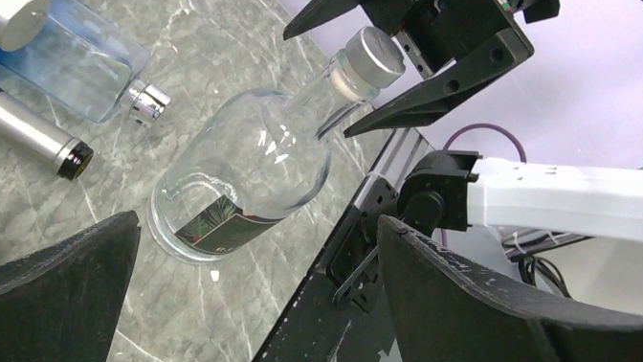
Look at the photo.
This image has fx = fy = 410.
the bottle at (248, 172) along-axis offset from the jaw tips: 89mm
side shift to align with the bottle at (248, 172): left by 11mm
